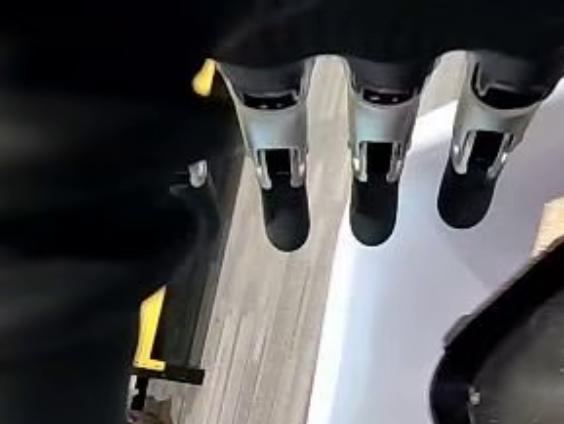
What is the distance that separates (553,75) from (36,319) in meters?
0.091

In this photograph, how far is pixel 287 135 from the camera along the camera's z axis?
6.57 inches

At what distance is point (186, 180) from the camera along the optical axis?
74 mm

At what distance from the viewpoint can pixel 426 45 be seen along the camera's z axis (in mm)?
92

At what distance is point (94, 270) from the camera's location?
64 mm

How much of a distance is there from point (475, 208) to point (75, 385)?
0.133m

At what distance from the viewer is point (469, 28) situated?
0.087m

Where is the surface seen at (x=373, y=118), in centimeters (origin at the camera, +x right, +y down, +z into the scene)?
(2.2, -2.2, 15.4)

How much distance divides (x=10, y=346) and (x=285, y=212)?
13.1 cm

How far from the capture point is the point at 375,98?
0.146 meters

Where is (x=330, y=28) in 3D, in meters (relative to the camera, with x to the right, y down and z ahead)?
(0.007, -0.023, 0.086)

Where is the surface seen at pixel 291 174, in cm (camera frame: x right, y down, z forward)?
(0.3, -1.0, 17.9)

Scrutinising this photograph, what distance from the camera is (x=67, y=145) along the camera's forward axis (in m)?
0.059

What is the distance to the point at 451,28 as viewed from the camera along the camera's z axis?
0.087 meters

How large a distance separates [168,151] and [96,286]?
1.6 cm

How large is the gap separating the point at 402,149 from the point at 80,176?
12.0 cm

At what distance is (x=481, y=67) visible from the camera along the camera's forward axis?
116mm
